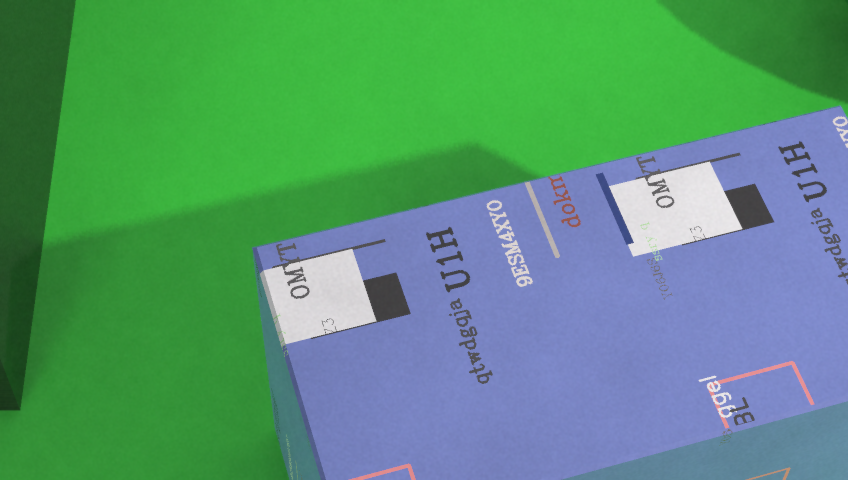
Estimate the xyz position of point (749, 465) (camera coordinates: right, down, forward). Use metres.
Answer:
(0.061, 0.042, 0.323)

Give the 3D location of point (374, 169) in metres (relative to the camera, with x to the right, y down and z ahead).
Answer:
(-0.012, -0.018, 0.432)

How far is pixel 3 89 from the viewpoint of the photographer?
377 mm

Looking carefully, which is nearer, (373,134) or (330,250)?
(330,250)

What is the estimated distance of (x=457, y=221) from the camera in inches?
13.05

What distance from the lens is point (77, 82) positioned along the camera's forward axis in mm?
446

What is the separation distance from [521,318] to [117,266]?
133mm

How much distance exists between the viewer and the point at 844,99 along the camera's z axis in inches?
17.59

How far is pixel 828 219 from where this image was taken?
333 mm

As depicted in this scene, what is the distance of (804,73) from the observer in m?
0.45

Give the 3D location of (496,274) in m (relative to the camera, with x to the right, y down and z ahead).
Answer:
(0.014, 0.007, 0.325)

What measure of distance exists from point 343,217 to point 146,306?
5.3cm

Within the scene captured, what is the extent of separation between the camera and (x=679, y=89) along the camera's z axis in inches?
17.63

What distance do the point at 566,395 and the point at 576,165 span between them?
0.13m

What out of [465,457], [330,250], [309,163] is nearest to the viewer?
[465,457]

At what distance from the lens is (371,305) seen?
1.052 ft

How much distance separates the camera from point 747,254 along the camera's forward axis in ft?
1.08

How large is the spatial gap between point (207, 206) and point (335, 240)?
0.10 m

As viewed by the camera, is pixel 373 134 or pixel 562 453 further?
pixel 373 134

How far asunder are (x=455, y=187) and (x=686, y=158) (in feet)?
0.33

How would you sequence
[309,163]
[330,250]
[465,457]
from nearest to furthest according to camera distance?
[465,457] < [330,250] < [309,163]

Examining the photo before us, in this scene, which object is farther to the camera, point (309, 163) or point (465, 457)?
point (309, 163)
